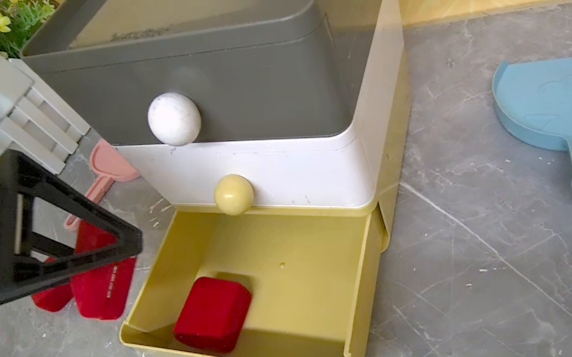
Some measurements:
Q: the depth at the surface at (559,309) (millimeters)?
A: Around 247 millimeters
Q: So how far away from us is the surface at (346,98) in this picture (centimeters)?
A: Around 22.4 centimeters
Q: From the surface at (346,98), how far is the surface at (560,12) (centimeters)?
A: Around 38.9 centimeters
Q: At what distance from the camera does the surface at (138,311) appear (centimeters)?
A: Around 32.9 centimeters
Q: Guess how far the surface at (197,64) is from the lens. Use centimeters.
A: Around 22.2 centimeters
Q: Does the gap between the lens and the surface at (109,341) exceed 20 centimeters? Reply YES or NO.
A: YES
